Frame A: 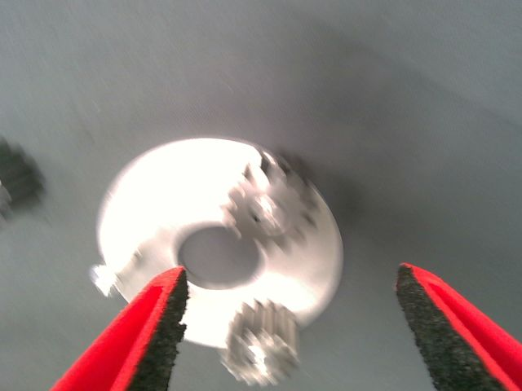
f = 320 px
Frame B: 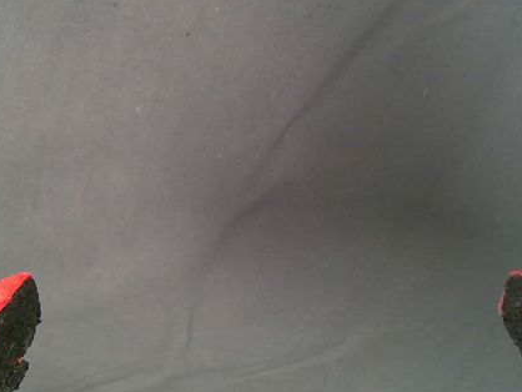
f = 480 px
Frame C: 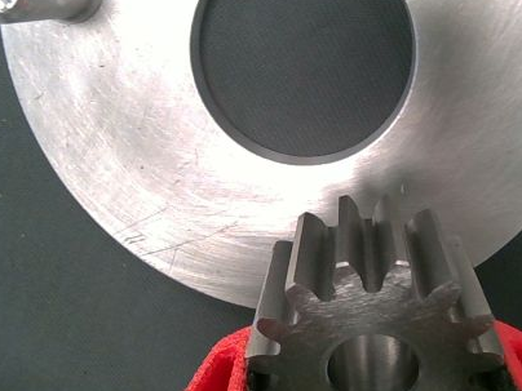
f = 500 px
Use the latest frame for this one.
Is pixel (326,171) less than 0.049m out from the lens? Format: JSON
{"estimate": false}
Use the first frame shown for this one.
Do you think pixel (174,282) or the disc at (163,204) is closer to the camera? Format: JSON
{"estimate": "pixel (174,282)"}
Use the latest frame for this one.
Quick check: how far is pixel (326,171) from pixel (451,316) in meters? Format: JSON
{"estimate_m": 0.056}
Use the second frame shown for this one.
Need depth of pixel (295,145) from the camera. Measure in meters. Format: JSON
{"estimate_m": 0.208}
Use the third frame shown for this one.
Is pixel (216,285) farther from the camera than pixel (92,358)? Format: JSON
{"estimate": false}
